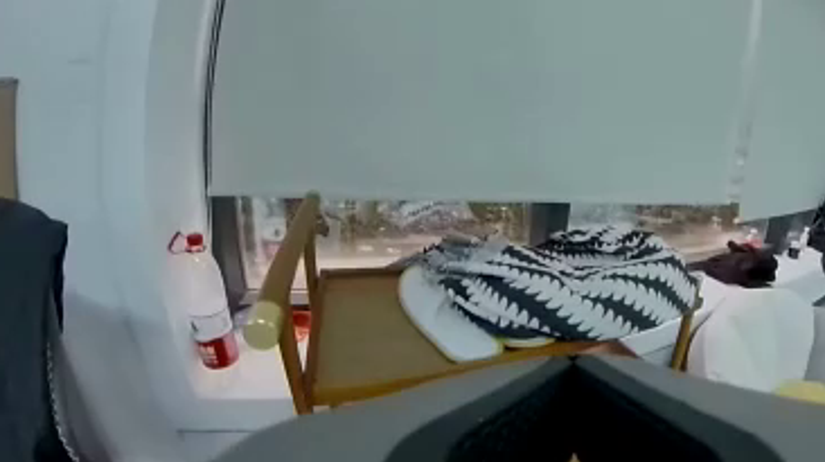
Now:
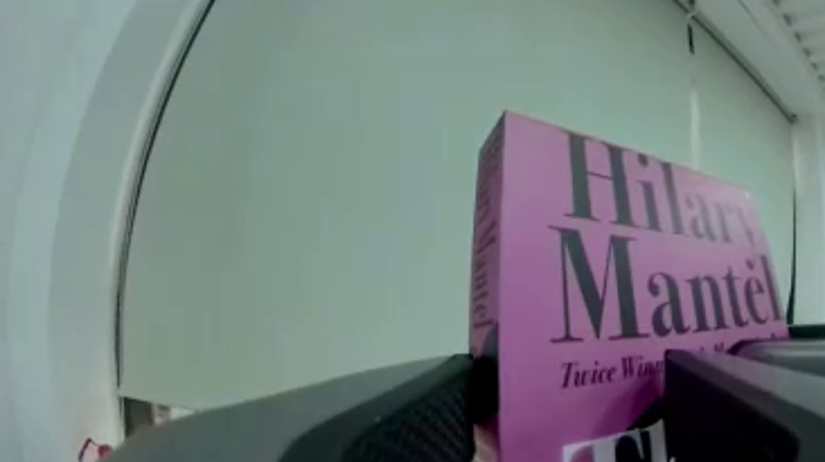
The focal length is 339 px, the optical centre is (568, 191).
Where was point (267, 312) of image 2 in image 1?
[348, 96]
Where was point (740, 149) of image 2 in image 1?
[802, 4]
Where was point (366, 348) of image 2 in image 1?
[438, 129]
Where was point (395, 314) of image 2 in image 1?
[465, 99]
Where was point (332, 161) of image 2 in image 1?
out of view
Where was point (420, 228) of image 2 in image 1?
[487, 22]
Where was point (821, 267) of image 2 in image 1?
out of view
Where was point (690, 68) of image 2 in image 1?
out of view
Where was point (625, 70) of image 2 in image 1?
out of view
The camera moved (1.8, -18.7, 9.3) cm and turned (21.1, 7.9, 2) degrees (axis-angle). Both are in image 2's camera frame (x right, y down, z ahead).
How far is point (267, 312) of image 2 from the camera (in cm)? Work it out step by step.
Match in image 1: (348, 96)
Lens distortion: too large to triangulate
Depth by eye ≈ 50.3 cm
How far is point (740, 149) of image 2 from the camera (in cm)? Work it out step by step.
Match in image 1: (802, 4)
Lens distortion: too large to triangulate
Depth by eye ≈ 186.5 cm
